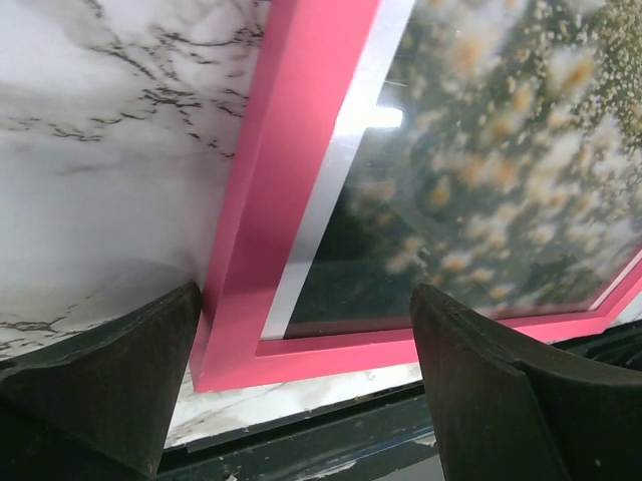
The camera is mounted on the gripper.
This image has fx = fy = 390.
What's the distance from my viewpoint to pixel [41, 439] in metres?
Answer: About 0.065 metres.
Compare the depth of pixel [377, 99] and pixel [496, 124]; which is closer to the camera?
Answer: Pixel [377, 99].
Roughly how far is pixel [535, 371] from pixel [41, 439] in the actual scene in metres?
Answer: About 0.085 metres.
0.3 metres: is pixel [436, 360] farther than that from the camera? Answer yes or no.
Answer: No.
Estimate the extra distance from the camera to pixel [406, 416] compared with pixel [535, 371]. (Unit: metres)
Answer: About 0.248 metres.
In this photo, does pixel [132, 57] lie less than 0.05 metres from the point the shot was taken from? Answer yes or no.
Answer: No.
